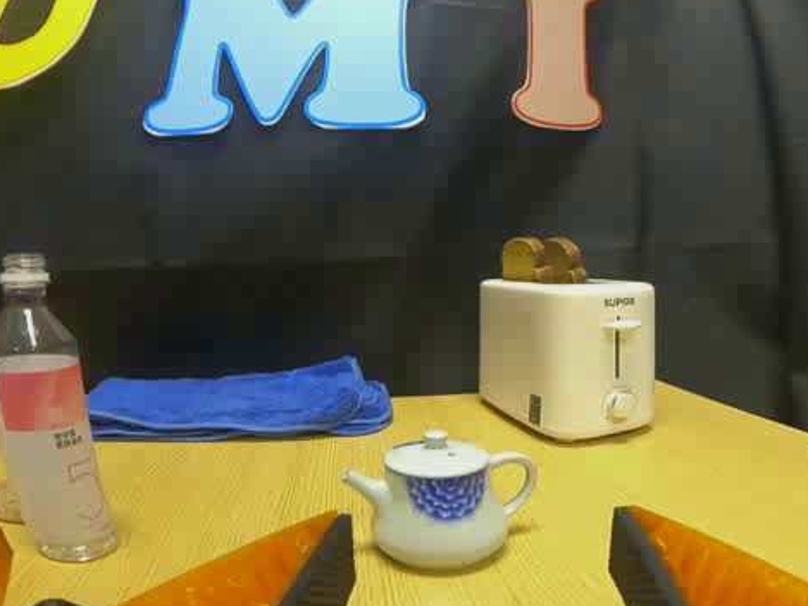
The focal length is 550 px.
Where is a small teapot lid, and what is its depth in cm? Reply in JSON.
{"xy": [433, 457], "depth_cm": 28.5}
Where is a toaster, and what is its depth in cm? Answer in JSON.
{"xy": [564, 379], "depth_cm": 49.0}
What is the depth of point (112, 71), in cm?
54.0
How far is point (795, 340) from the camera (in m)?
0.725
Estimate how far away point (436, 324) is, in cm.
69.6
